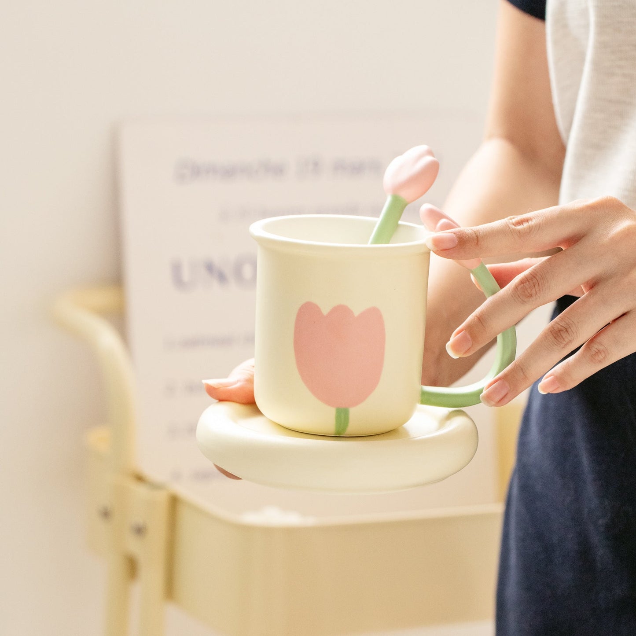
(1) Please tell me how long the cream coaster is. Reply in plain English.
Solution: 12.5cm or so.
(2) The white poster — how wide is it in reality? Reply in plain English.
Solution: Something like 40.6cm.
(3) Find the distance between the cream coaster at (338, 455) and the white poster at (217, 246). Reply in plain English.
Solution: That's roughly 71.6cm.
